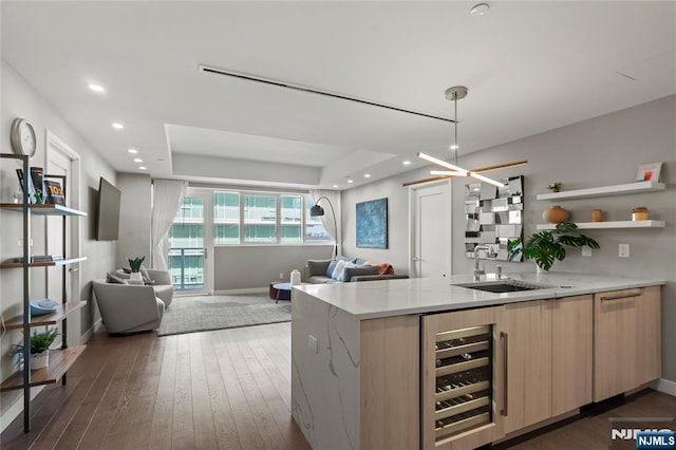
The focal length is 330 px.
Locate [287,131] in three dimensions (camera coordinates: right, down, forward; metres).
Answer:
(-0.55, -1.03, 3.63)

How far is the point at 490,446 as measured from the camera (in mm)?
2010

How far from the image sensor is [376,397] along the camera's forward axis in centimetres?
157

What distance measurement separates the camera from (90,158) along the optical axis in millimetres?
4230

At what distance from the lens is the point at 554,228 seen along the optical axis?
129 inches

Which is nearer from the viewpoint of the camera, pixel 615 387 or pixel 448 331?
pixel 448 331

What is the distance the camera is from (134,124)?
342cm

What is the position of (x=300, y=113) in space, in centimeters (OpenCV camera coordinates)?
(-35, -104, 308)

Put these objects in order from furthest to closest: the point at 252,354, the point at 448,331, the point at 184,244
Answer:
1. the point at 184,244
2. the point at 252,354
3. the point at 448,331

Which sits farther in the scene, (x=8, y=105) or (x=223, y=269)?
(x=223, y=269)

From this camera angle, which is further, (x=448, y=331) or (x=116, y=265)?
(x=116, y=265)

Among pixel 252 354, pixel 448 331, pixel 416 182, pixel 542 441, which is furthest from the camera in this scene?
pixel 416 182

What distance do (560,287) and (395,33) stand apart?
6.65 ft

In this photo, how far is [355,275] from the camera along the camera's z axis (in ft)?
17.3

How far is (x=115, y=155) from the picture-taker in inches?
189

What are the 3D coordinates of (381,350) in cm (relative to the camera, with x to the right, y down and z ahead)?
(21, 60, 160)

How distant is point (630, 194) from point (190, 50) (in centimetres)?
368

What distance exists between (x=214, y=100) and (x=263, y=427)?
253 cm

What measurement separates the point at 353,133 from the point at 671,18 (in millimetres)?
2519

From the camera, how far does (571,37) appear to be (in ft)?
6.19

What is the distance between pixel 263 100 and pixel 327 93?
571mm

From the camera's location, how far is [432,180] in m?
5.18

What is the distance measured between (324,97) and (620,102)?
2.53 m
